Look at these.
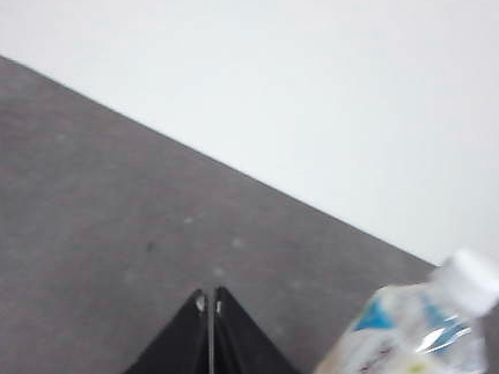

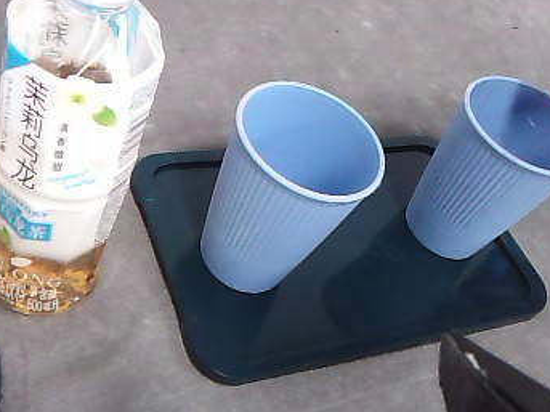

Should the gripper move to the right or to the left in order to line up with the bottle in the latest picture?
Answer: left
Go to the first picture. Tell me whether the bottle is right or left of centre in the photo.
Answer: right
